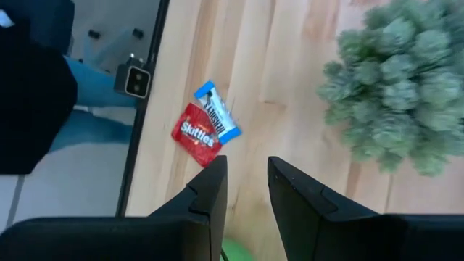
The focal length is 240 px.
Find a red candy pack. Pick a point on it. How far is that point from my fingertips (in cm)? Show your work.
Where the fingertips would meet: at (253, 170), depth ≈ 10.9 cm
Red candy pack: at (193, 134), depth ≈ 35.6 cm
Ahead = object depth - fingertip depth = 35.6 - 10.9 = 24.7 cm
Right of the fingertips ≈ -6.6 cm
Down from the fingertips ≈ -1.1 cm
Total distance = √(ahead² + right² + down²) = √(24.7² + (-6.6)² + (-1.1)²) = 25.6 cm
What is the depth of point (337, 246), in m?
0.05
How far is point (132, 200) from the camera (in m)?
0.39
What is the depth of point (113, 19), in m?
1.56
